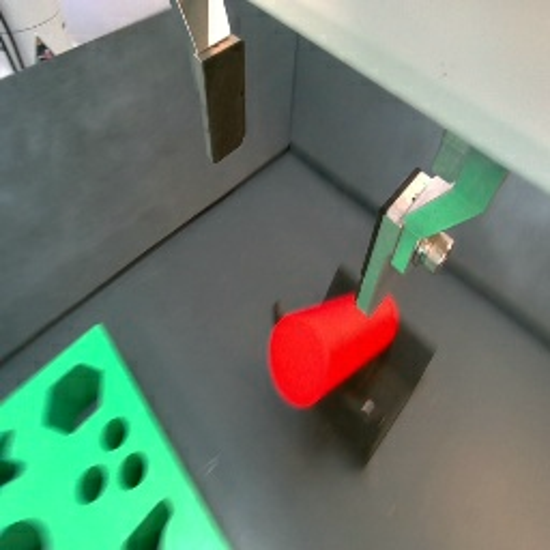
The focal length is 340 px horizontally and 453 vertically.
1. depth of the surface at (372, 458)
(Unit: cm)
Close to 31.2 cm.
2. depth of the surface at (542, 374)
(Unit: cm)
Close to 34.6 cm.
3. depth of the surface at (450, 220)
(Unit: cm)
Close to 9.5 cm.
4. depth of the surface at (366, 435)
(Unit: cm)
Close to 27.7 cm.
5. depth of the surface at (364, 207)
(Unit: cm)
Close to 48.8 cm.
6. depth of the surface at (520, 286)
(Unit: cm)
Close to 37.5 cm.
